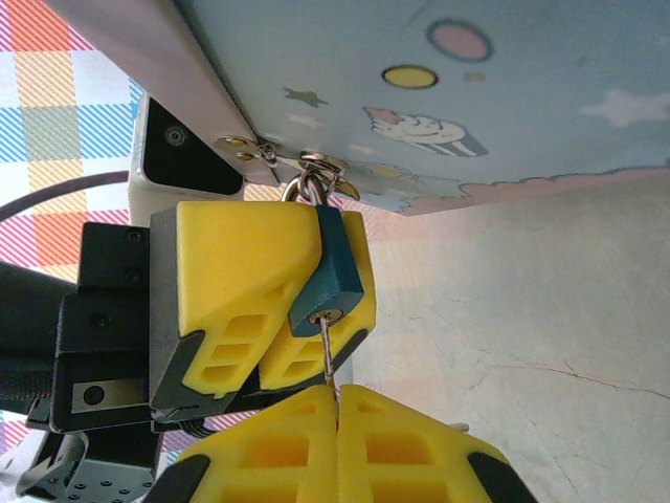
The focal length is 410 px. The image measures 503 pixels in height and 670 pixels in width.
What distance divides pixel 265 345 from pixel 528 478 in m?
0.143

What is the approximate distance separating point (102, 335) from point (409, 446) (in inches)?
4.22

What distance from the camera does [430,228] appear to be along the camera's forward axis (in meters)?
0.272

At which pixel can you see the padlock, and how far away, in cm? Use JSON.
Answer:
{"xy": [337, 275], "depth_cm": 9.0}

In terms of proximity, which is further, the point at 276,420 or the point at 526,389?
the point at 526,389

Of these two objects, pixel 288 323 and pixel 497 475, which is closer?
pixel 497 475

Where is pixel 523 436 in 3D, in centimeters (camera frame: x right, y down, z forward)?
(8.4, 8.0, 17.8)

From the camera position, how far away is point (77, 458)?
0.220 meters

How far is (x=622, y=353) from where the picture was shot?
121 millimetres

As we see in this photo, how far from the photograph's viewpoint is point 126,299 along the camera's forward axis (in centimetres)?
14.0

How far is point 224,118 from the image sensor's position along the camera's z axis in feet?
0.297

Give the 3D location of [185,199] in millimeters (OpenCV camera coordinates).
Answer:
(-59, -22, 169)

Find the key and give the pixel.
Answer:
(330, 362)

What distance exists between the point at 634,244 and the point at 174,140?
15.8 cm

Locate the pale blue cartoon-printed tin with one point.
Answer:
(492,94)

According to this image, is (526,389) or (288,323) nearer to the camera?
(288,323)

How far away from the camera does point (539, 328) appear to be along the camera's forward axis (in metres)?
0.161

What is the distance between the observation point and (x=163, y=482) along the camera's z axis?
0.058 meters

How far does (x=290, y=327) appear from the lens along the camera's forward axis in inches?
4.01

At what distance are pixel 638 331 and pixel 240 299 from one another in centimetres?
11.0
